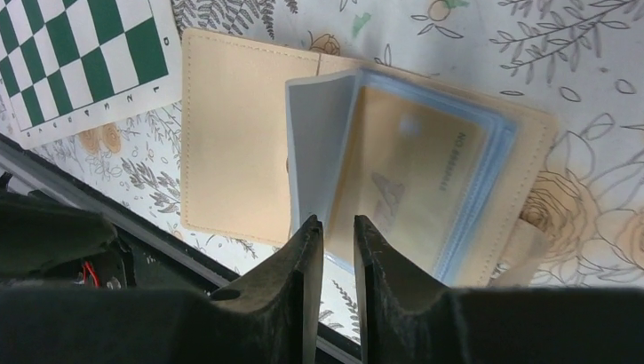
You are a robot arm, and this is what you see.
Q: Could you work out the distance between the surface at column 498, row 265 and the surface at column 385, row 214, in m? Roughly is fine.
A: Roughly 0.05 meters.
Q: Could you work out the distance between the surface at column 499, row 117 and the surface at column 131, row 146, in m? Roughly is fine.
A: Roughly 0.27 meters.
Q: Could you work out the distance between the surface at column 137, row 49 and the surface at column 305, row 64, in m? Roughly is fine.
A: Roughly 0.16 meters.
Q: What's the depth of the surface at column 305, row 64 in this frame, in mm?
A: Roughly 171 millimeters.
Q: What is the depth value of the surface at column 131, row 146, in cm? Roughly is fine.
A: Roughly 31 centimeters.
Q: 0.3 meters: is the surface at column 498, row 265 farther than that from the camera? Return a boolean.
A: False
